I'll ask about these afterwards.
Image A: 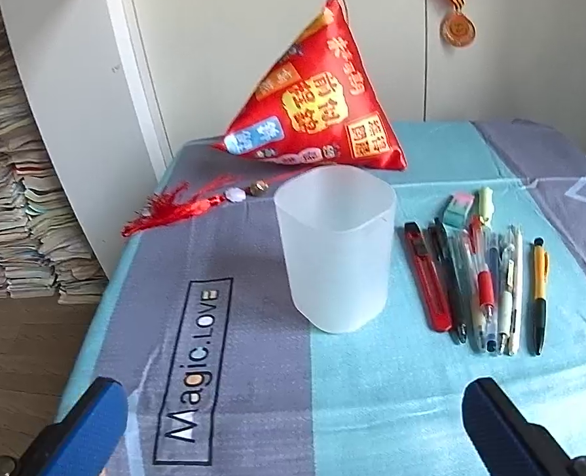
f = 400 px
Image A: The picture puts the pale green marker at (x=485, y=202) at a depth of 365 mm.
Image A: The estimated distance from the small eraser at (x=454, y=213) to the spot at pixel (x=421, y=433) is 218 mm.
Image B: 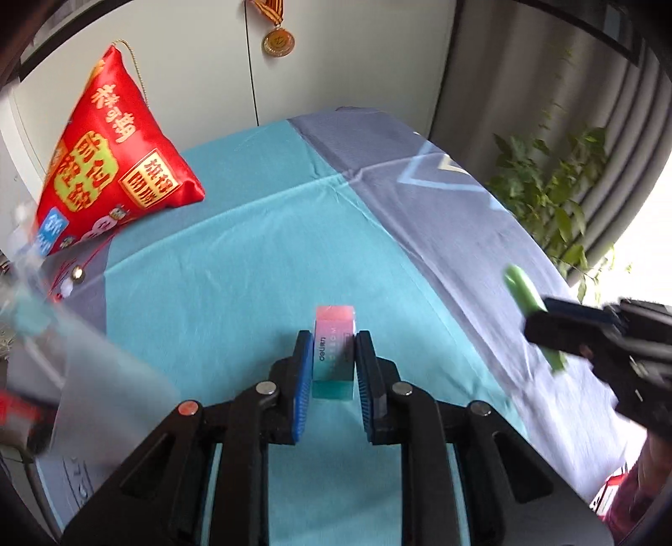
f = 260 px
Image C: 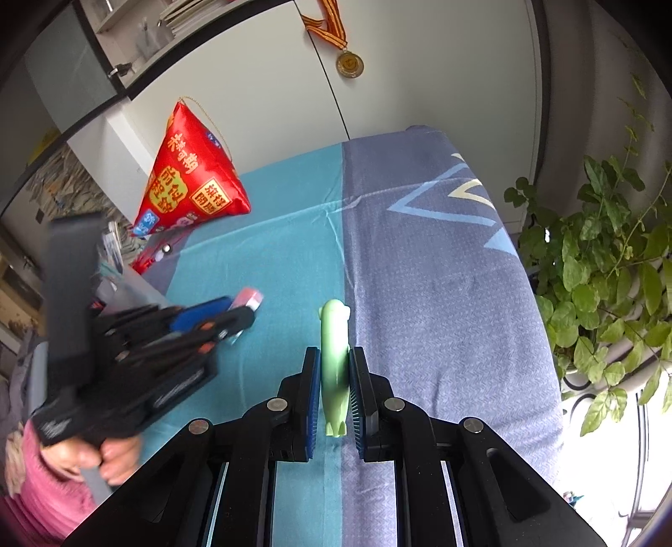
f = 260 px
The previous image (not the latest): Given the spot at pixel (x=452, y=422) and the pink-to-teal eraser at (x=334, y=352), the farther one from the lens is the pink-to-teal eraser at (x=334, y=352).
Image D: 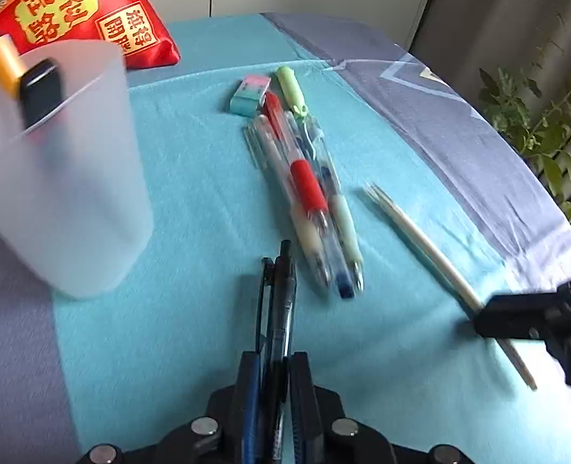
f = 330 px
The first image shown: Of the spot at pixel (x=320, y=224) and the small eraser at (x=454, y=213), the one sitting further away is the small eraser at (x=454, y=213).
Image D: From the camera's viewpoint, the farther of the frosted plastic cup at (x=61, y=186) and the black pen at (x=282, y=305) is the black pen.
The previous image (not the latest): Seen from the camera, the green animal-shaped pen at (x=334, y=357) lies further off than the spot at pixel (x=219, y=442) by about 54 mm.
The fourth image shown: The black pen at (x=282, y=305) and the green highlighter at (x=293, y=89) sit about 177 mm from each other.
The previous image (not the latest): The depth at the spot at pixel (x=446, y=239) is 209 mm.
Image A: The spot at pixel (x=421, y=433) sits 211 mm from the camera.
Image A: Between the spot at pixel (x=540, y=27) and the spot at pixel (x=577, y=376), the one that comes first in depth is the spot at pixel (x=577, y=376).
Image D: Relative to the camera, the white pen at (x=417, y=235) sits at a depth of 177 mm.
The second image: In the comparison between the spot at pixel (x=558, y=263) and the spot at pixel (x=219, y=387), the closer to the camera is the spot at pixel (x=219, y=387).
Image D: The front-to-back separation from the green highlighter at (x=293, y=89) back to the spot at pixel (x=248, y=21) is 112 mm.
